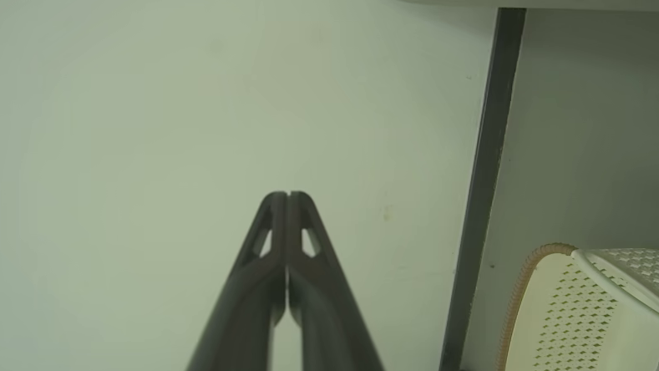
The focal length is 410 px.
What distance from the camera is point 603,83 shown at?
0.522m

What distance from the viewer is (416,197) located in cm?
73.2

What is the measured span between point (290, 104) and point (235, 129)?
89 millimetres

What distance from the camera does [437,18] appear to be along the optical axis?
1.990 ft

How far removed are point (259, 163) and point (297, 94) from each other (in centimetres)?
12.3

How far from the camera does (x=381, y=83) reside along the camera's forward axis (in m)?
0.630

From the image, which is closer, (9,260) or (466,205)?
(9,260)

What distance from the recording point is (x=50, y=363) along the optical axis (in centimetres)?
70.0

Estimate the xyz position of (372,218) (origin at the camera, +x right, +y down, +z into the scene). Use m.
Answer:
(0.077, 0.059, 0.731)

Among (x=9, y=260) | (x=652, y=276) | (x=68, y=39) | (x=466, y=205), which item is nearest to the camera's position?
(x=652, y=276)

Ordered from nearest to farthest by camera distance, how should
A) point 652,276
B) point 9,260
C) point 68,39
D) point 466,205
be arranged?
point 652,276 < point 68,39 < point 9,260 < point 466,205

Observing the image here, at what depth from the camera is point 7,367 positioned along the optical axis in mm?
683

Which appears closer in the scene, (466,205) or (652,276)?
(652,276)

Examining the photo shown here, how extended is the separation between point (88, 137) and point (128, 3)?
0.630ft

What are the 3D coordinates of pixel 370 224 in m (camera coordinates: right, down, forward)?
(0.073, 0.069, 0.736)

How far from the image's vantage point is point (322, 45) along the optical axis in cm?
58.5

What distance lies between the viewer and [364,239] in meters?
0.746

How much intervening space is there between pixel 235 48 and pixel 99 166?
0.262 m

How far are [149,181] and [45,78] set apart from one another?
0.629 ft

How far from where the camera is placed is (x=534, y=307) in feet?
1.672

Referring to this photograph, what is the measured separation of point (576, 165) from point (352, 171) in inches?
12.55

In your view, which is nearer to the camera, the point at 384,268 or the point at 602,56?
the point at 602,56

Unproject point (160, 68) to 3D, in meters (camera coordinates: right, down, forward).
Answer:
(-0.228, -0.158, 0.546)
